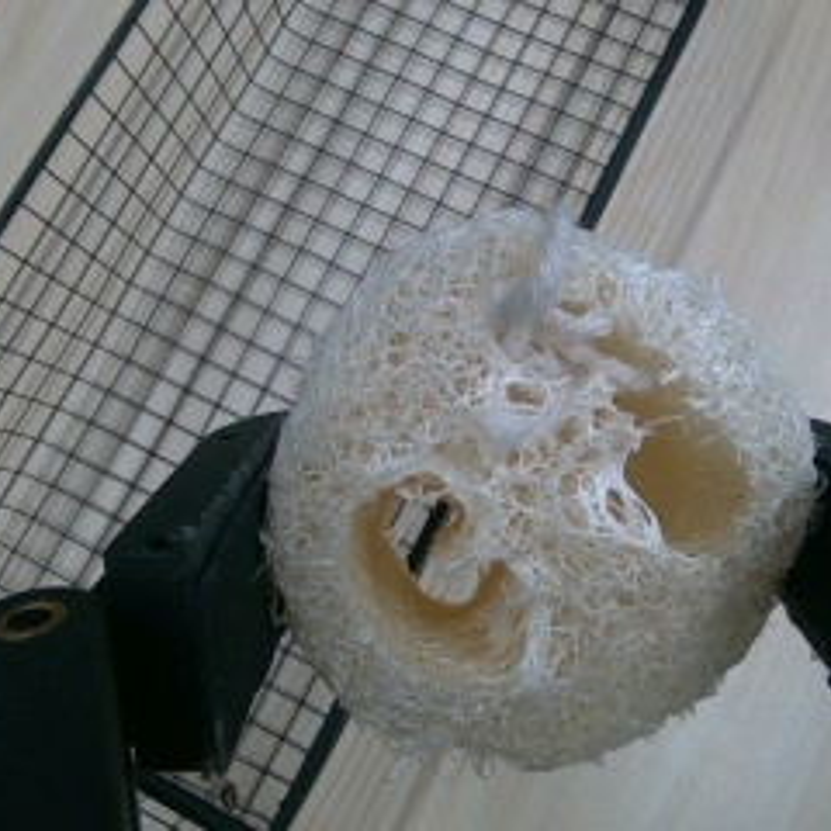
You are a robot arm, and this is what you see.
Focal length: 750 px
- Does the pale round loofah sponge measure more than 0.07 m in width? (Y/N)
- N
- If a person carried the pale round loofah sponge to the basket at pixel x=282, y=133, would they be moving it farther from the camera or closer to the camera?
- Farther
- To get to the basket at pixel x=282, y=133 in this view, which way must the pale round loofah sponge slide, left or right?
- Left
- Take the pale round loofah sponge as the reference point: in the frame, is the basket at pixel x=282, y=133 up or down from it?
- Up
